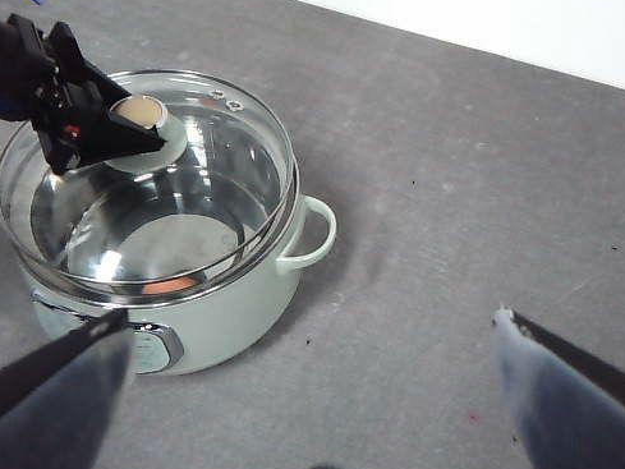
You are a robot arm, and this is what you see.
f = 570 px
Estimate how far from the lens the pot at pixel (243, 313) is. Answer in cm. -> I'd estimate 46.5 centimetres.
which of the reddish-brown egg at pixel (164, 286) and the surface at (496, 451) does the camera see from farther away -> The more distant is the surface at (496, 451).
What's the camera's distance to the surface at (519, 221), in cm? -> 64.1 centimetres or so.
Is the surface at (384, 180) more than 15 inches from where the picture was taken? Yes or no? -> Yes
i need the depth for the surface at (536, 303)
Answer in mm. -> About 579 millimetres.
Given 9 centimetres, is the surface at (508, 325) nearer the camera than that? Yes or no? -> No
